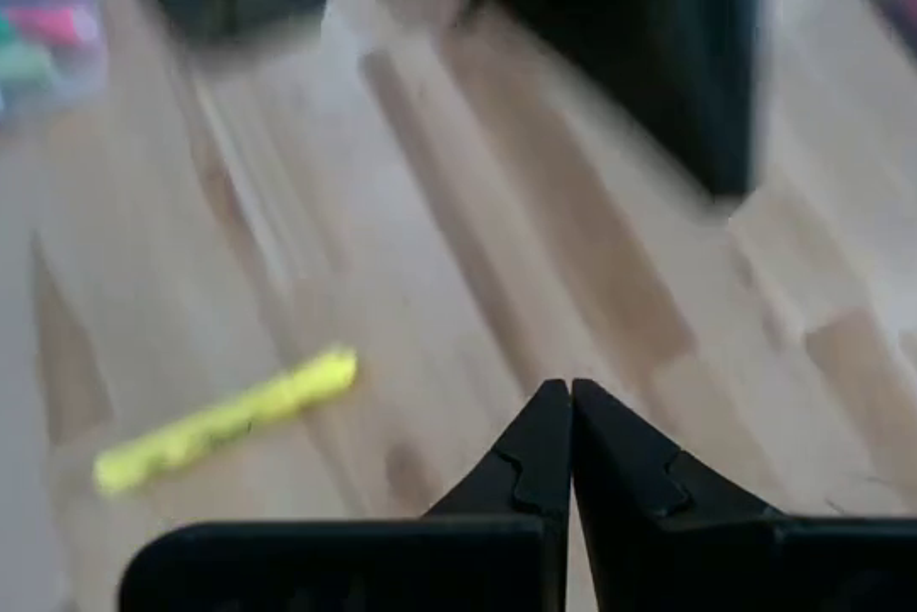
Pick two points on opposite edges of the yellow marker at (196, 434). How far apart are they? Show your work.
Actual span ≈ 12.6 cm
Endpoints: (94, 481), (357, 362)
Span in pixels = √((357 - 94)² + (481 - 362)²) = 289 px
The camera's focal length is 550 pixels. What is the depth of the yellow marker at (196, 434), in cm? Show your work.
Distance from the camera = focal length · actual span / span in pixels = 550 · 12.6 / 289 = 24.0 cm
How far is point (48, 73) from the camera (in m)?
0.30
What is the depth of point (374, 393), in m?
0.27
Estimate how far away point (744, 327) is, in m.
0.27
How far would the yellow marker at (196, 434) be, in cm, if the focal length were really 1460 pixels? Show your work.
Distance from the camera = focal length · actual span / span in pixels = 1460 · 12.6 / 289 = 63.7 cm
